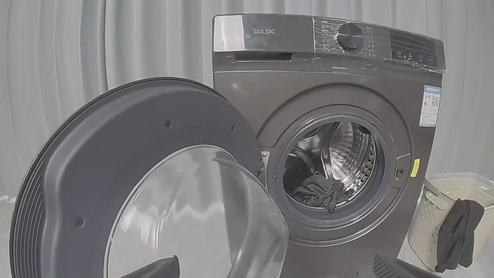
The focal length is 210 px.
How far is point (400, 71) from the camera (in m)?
0.434
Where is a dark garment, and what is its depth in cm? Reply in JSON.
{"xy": [318, 190], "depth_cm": 65.4}
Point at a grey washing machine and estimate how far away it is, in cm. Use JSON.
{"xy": [337, 98], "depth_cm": 46.4}
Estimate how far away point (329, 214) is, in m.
0.613
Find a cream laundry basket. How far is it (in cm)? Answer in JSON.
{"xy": [441, 181], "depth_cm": 79.2}
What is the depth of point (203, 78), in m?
0.954
